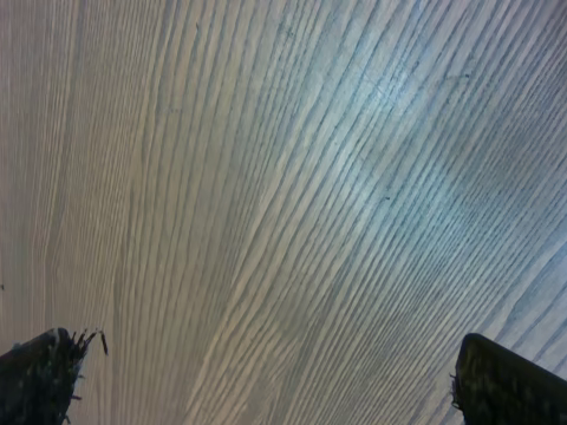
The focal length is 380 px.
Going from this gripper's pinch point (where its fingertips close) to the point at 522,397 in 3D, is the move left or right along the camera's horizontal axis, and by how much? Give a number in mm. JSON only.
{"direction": "right", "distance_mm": 49}

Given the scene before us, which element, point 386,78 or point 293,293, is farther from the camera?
point 293,293

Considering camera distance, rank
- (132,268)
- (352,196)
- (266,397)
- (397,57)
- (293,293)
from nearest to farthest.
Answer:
1. (397,57)
2. (352,196)
3. (293,293)
4. (266,397)
5. (132,268)

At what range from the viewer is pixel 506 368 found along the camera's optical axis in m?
0.079

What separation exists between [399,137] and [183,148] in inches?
6.38

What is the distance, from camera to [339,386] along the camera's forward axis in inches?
11.69

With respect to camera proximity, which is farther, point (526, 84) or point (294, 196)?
point (294, 196)

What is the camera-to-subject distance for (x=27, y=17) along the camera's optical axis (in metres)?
0.328

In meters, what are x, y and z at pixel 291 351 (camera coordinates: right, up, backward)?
(0.006, -0.111, -0.307)

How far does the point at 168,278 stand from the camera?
1.134 feet

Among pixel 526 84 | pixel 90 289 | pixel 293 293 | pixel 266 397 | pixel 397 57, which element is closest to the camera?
pixel 526 84

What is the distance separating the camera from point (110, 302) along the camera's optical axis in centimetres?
39.5

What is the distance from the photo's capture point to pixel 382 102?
0.737 feet

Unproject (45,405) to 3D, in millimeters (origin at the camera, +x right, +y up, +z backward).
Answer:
(-50, -41, -79)

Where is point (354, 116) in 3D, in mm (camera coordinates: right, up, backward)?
(43, 58, -234)

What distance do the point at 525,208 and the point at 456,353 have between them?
10.3 cm

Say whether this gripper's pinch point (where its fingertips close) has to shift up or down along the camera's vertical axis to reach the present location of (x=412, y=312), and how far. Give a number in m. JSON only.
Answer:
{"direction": "down", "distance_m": 0.031}

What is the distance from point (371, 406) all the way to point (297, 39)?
265mm

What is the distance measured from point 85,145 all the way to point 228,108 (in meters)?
0.161

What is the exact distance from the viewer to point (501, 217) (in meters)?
0.215

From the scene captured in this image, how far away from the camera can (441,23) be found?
201 millimetres

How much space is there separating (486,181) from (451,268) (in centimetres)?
5.7

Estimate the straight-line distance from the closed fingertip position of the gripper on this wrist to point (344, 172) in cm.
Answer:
16.8

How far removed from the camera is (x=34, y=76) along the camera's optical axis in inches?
13.63

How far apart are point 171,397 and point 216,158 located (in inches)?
10.47

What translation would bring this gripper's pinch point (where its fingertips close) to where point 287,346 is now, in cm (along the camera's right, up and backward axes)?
(0.6, -7.3, -21.3)

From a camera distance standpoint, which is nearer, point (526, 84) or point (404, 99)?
point (526, 84)
